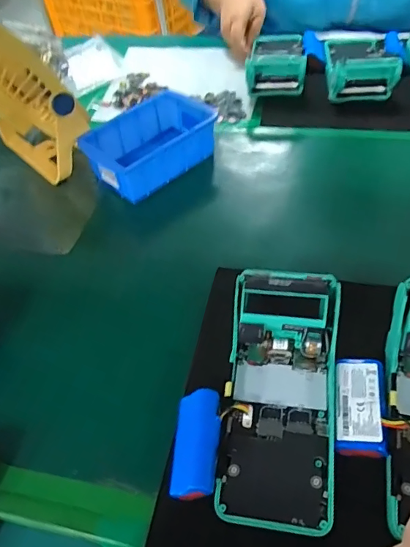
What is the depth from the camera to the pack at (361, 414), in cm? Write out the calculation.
Opposite edges: (361, 358), (361, 456)
True span across the view ~ 6.8 cm
Apparent span = 456 - 358 = 98 px
Focal length ~ 460 px
Distance from the camera = focal length * true span / apparent span = 460 * 6.8 / 98 = 31.9 cm
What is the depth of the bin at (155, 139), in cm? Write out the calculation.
Opposite edges: (97, 177), (209, 106)
True span across the view ~ 16.0 cm
Apparent span = sqrt((209 - 97)**2 + (177 - 106)**2) = 133 px
Distance from the camera = focal length * true span / apparent span = 460 * 16.0 / 133 = 55.3 cm
